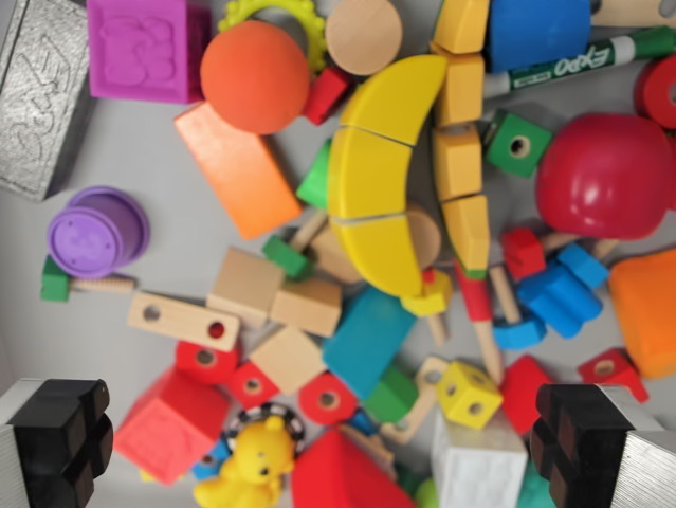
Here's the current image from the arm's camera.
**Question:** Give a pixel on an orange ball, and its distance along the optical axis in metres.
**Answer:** x=254, y=76, 0.28m

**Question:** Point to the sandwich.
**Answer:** The camera can't see the sandwich from here.

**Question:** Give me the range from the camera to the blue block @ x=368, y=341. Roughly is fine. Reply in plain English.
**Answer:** Approximately 0.37m.

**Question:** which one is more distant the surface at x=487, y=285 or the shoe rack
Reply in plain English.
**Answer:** I can't spot any shoe rack.

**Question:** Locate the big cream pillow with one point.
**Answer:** I can't tell, because I don't see any big cream pillow.

